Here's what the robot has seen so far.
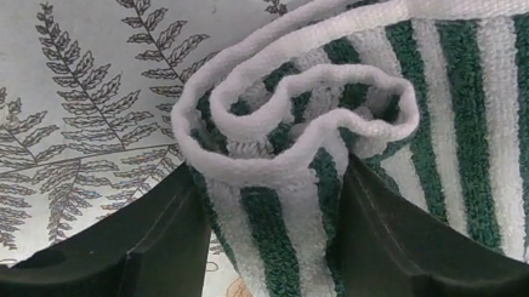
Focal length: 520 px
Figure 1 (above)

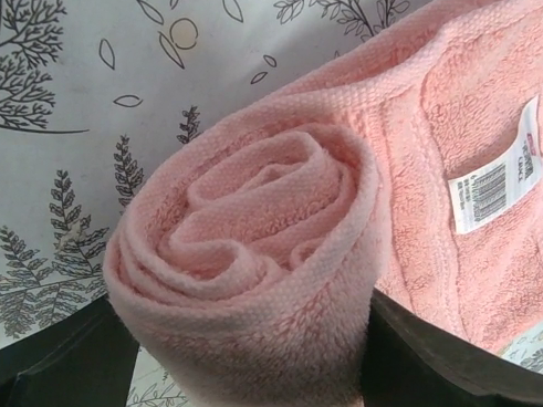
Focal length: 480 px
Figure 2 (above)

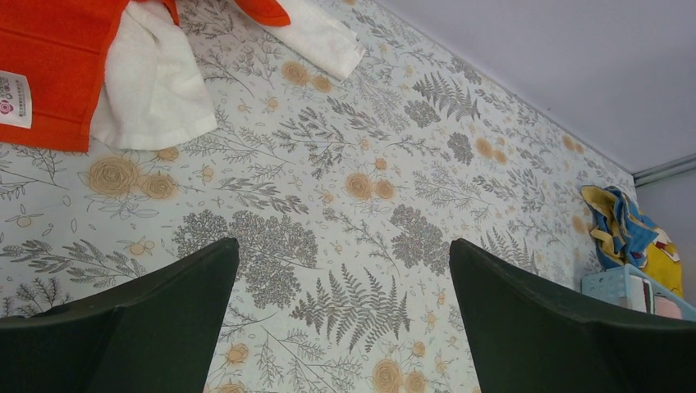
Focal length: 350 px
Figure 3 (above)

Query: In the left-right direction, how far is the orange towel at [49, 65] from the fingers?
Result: Left by 10.9 in
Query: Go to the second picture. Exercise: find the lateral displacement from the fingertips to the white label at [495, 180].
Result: Right by 3.5 in
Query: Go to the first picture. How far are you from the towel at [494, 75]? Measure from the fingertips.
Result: About 2.5 in
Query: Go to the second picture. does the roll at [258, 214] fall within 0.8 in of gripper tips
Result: No
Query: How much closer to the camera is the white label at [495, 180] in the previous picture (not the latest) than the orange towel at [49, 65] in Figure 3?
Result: 6.2 in
